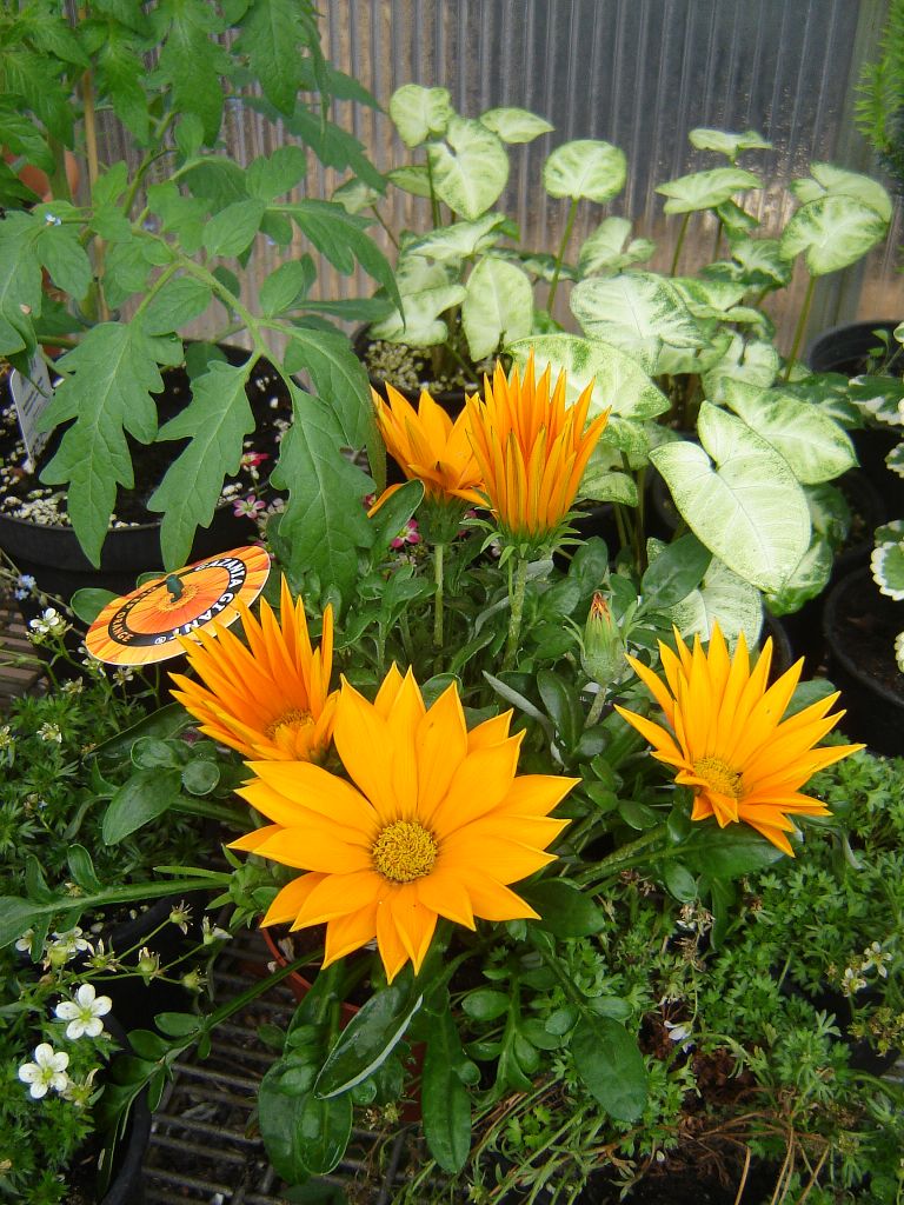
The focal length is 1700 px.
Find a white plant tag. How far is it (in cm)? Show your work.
Pixel: (32, 405)
Edge pixels: (32, 360), (32, 471)
Span in the image = 471 - 360 = 111 px
Physical span ≈ 4.6 cm
Distance from the camera = focal length × physical span / span in the image = 1700 × 4.6 / 111 = 70.5 cm
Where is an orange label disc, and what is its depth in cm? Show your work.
Pixel: (177, 607)
Edge pixels: (90, 651), (267, 559)
Span in the image = √((267 - 90)² + (651 - 559)²) = 199 px
Physical span ≈ 5.9 cm
Distance from the camera = focal length × physical span / span in the image = 1700 × 5.9 / 199 = 50.4 cm
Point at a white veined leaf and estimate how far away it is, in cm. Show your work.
Pixel: (739, 498)
Edge pixels: (698, 418), (790, 574)
Span in the image = √((790 - 698)² + (574 - 418)²) = 181 px
Physical span ≈ 6.4 cm
Distance from the camera = focal length × physical span / span in the image = 1700 × 6.4 / 181 = 60.1 cm
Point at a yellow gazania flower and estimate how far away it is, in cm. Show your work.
Pixel: (404, 824)
Edge pixels: (236, 849), (575, 779)
Span in the image = √((575 - 236)² + (849 - 779)²) = 346 px
Physical span ≈ 9.3 cm
Distance from the camera = focal length × physical span / span in the image = 1700 × 9.3 / 346 = 45.7 cm
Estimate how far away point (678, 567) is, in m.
0.559
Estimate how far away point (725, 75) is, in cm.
81.0
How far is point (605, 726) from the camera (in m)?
0.519
